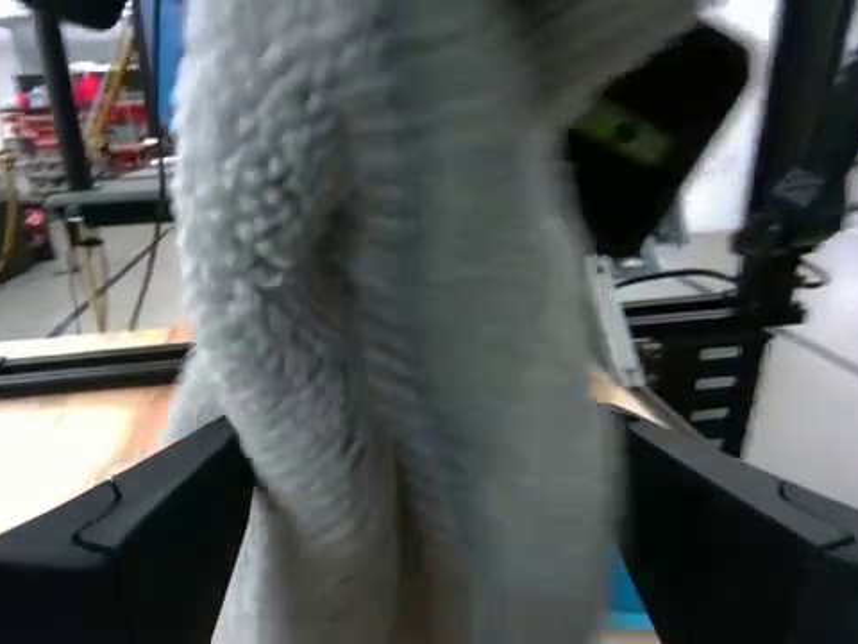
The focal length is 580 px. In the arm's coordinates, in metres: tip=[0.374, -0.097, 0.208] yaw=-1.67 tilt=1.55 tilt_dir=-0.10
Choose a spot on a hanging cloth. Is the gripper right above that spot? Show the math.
Hanging cloth: at (404, 322)
Spot straight below the gripper: below the image
Offset right in the image ≈ -0.004 m
Offset up in the image ≈ -0.021 m, ignoring height (the point only appears above the landing spot because of the viewpoint)
Image right, in the arm's axes = (cos(yaw), sin(yaw)) = (cos(-1.67), sin(-1.67)) = (-0.099, -0.995)
Image up, in the arm's axes = (-sin(yaw), cos(yaw)) = (0.995, -0.099)
Move = offset right × image right + offset up × image up = -0.004 × (-0.099, -0.995) + (-0.021) × (0.995, -0.099) = (-0.020, 0.006) m
Target = tip + move = (0.374, -0.097) + (-0.020, 0.006) = (0.354, -0.091) m
Distance to move = √((-0.020)² + 0.006²) = 0.021 m
Lined up (within 0.02 m)? 0.021 ≥ 0.02, so no
